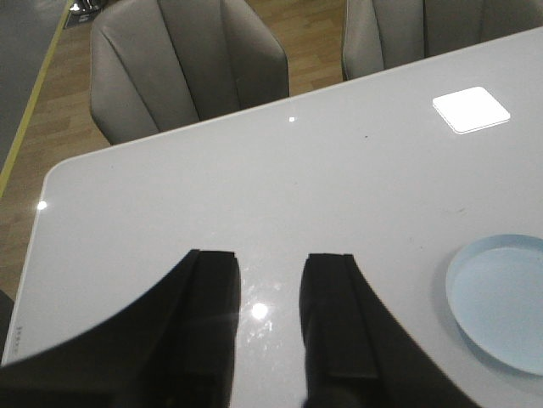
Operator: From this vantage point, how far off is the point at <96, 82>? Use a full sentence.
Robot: Looking through the camera, the point at <96, 82> is about 98.8 centimetres away.
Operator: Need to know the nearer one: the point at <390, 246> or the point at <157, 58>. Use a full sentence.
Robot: Checking the point at <390, 246> against the point at <157, 58>, the one with less depth is the point at <390, 246>.
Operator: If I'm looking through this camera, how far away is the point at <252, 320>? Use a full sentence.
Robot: The image puts the point at <252, 320> at a depth of 56.1 centimetres.
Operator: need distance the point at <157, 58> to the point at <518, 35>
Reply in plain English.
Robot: Straight-line distance, the point at <157, 58> to the point at <518, 35>: 84.4 centimetres.
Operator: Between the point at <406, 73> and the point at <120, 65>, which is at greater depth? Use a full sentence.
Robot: Comparing how far the point at <406, 73> and the point at <120, 65> are from the camera, the farther is the point at <120, 65>.
